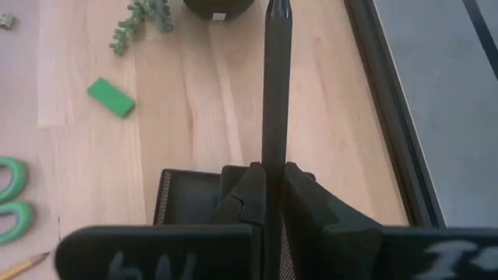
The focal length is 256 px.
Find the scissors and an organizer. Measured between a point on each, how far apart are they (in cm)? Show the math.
Scissors: at (14, 204), depth ~ 21.3 cm
Organizer: at (175, 195), depth ~ 20.4 cm
Gap in the image plane ~ 13.9 cm
Depth gap = 21.3 - 20.4 = 0.9 cm
Distance = sqrt(gap in the image plane**2 + depth gap**2) = sqrt(13.9**2 + 0.9**2) = 13.9 cm
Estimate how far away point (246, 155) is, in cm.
24.1
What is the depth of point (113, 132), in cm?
24.0
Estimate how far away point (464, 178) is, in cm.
103.9
